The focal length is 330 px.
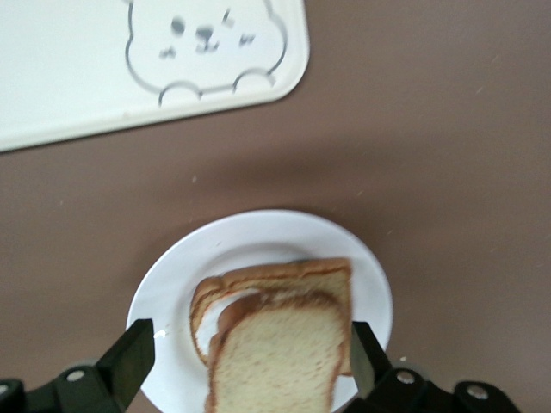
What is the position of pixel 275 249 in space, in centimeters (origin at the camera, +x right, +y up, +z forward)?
(-0.1, -3.5, 27.9)

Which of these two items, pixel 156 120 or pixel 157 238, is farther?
pixel 157 238

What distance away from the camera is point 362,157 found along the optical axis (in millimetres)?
286

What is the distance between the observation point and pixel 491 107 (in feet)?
0.957

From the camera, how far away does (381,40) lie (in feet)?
0.859

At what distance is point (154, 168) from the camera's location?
10.27 inches

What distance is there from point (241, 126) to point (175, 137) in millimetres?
52

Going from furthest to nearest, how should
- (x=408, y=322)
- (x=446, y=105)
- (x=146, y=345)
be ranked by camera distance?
1. (x=408, y=322)
2. (x=446, y=105)
3. (x=146, y=345)

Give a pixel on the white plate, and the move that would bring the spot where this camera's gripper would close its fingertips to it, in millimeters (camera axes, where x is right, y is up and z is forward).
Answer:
(173, 293), offset (-74, -10, 106)

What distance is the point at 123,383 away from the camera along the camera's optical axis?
12.0 cm

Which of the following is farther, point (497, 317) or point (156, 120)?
point (497, 317)

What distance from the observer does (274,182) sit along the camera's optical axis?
28.0cm

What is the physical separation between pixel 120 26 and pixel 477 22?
0.277 m

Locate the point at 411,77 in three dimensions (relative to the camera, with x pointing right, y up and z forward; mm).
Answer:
(111, 108, 274)

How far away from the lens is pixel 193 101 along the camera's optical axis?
0.248 meters

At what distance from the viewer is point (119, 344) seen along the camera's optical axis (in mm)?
125

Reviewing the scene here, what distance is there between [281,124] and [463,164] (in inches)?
6.80

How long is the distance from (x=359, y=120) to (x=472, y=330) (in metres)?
0.266
